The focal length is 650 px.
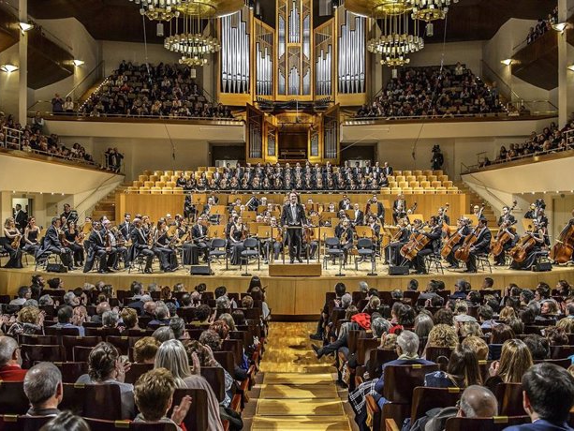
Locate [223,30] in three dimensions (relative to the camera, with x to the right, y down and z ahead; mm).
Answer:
(-2253, -6549, 22966)

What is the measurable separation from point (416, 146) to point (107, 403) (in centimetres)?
2119

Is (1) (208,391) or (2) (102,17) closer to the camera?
(1) (208,391)

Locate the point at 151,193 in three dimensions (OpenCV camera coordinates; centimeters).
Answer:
(-391, -63, 1870)

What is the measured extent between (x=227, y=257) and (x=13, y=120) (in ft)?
29.2

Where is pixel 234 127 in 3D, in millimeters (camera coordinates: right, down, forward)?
(-1780, -2974, 22020)

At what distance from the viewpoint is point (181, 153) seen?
23715 millimetres

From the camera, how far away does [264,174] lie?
1876cm

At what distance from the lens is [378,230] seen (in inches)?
515

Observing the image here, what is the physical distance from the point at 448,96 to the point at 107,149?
39.2 ft

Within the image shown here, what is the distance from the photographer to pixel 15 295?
1179 cm

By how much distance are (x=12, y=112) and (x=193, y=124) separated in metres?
5.75

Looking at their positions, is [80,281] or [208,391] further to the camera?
[80,281]

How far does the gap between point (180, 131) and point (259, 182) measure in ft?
16.0

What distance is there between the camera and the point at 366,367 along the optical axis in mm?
4764

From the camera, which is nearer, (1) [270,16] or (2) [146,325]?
(2) [146,325]

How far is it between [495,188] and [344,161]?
6158mm

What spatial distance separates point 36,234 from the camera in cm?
1313

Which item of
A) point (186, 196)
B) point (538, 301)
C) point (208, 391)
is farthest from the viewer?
point (186, 196)

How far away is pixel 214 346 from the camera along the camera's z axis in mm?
4670

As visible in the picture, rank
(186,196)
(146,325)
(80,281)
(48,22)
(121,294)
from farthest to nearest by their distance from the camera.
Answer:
(48,22), (186,196), (80,281), (121,294), (146,325)

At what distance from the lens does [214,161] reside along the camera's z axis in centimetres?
2422

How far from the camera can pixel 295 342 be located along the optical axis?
9070 mm
